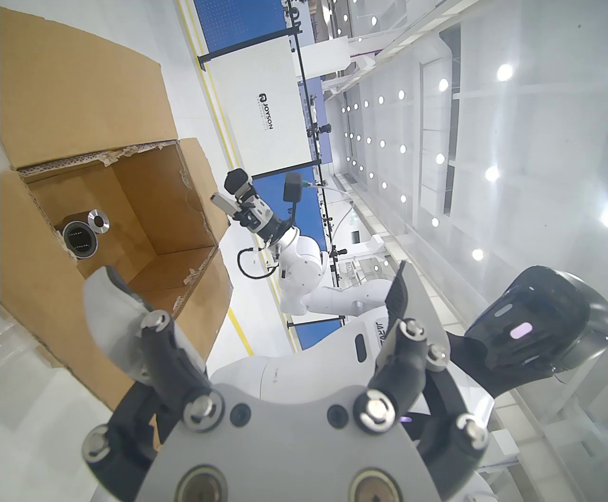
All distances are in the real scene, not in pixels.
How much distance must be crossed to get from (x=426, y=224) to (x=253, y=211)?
6919 mm

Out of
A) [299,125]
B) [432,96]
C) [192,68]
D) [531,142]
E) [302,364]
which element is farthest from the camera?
[432,96]

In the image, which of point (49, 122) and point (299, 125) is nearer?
point (49, 122)

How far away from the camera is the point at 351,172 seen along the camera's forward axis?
27.031 ft

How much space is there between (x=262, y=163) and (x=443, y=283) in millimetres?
5508

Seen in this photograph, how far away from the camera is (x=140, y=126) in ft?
0.989

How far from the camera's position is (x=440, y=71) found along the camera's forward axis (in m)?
4.622

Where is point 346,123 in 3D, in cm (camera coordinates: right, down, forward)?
(188.9, -444.7, 758.1)

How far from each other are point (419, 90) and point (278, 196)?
16.282ft

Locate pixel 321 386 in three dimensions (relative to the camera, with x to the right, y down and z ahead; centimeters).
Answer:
(6.5, 27.8, 47.4)

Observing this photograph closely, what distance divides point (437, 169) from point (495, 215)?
179.9cm

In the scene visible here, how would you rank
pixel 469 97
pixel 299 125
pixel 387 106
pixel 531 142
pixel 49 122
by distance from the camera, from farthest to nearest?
pixel 387 106 → pixel 469 97 → pixel 531 142 → pixel 299 125 → pixel 49 122

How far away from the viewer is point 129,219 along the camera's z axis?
18.11 inches

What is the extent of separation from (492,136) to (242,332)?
17.745 feet

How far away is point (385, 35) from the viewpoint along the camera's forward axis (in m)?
4.993

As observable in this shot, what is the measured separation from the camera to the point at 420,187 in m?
6.075

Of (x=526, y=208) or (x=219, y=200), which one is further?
(x=526, y=208)

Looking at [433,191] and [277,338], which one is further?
[433,191]

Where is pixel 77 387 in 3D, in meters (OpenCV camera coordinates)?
(-0.325, 0.202, 0.320)

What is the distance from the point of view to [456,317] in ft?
17.762

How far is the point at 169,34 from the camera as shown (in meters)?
1.874

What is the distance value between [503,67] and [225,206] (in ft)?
18.450

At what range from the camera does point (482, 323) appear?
17.92 inches
